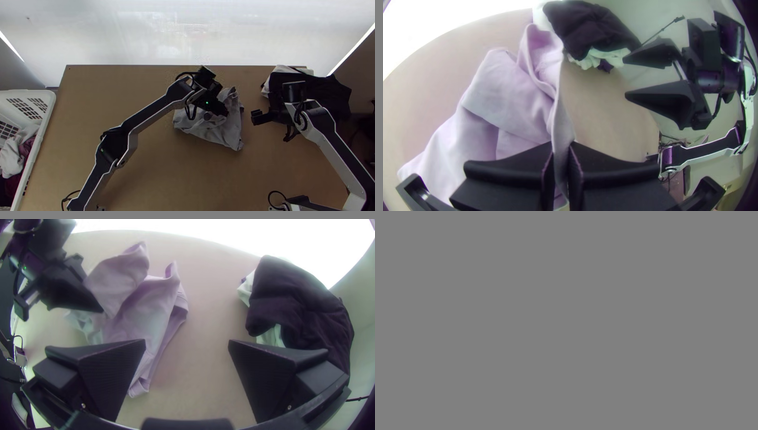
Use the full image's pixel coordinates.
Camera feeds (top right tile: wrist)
* **farther item, the spot at pixel x=633, y=148 vs the spot at pixel x=583, y=143:** The spot at pixel x=633, y=148.
* **the spot at pixel x=555, y=8 vs the spot at pixel x=566, y=71 closest:** The spot at pixel x=555, y=8.
* **the spot at pixel x=550, y=152 to the spot at pixel x=585, y=183 depth separation:** 3.7cm.
* **depth of the spot at pixel x=609, y=34:** 29.4cm.
* **estimated 3D distance, the spot at pixel x=633, y=148 to the spot at pixel x=550, y=152:** 36.9cm.
* **Distance (the spot at pixel x=555, y=8, the spot at pixel x=583, y=143):** 29.8cm.
